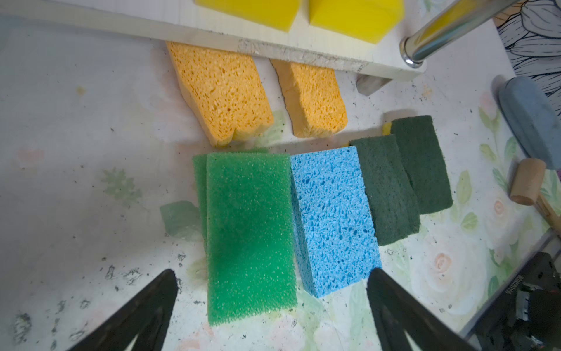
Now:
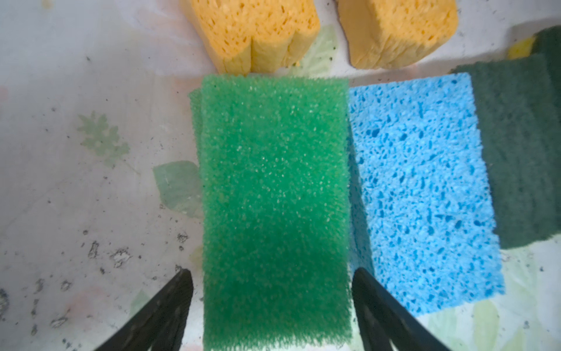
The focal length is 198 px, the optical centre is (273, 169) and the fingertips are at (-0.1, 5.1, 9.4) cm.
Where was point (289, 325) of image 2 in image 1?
[261, 300]
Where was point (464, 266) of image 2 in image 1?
[360, 257]
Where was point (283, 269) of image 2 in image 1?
[256, 266]
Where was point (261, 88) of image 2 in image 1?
[242, 159]
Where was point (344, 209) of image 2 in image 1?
[290, 227]
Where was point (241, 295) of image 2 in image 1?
[232, 284]
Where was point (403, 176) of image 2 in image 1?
[324, 205]
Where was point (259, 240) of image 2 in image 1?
[242, 249]
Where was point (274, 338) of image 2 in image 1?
[252, 310]
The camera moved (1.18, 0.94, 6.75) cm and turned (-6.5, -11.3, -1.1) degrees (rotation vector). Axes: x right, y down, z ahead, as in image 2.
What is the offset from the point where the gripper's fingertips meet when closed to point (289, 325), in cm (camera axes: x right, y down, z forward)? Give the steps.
Match in image 1: (261, 300)
Lens distortion: small
With the camera's turn undone = (261, 300) rotated by (6.5, 11.3, 1.1) degrees = (298, 271)
Parallax in y = 271 - 325 = -54 px
Pixels from centre = 271 - 169 = 102 px
Depth = (focal length · move down - pixels from centre · move ahead) / parallax = (198 · 0.94 - 102 · 6.75) / (-54) = (186.12 - 688.5) / (-54) = -502.38 / (-54) = 9.3 cm
Right of the camera ≈ 0.8 cm
Down from the camera ≈ 6.9 cm
Offset = (right, down, depth) - fingertips = (0.8, 6.9, 9.3) - (-0.1, 5.1, 9.4) = (0.9, 1.8, -0.1) cm
If I closed now, would that point be between the fingertips? maybe
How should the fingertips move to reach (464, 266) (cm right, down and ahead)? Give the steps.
Match in image 1: (360, 257)
Lens distortion: small
With the camera's turn undone = (360, 257) rotated by (6.5, 11.3, 1.1) degrees = (404, 242)
Parallax in x = 404 - 464 = -60 px
Pixels from centre = 404 - 273 = 131 px
Depth = (focal length · move right - pixels from centre · move ahead) / parallax = (198 · 1.18 - 131 · 6.75) / (-60) = (233.64 - 884.25) / (-60) = -650.61 / (-60) = 10.8 cm
Right of the camera ≈ 10.5 cm
Down from the camera ≈ 5.0 cm
Offset = (right, down, depth) - fingertips = (10.5, 5.0, 10.8) - (-0.1, 5.1, 9.4) = (10.6, -0.1, 1.4) cm
If I closed now, would that point be between the fingertips? no
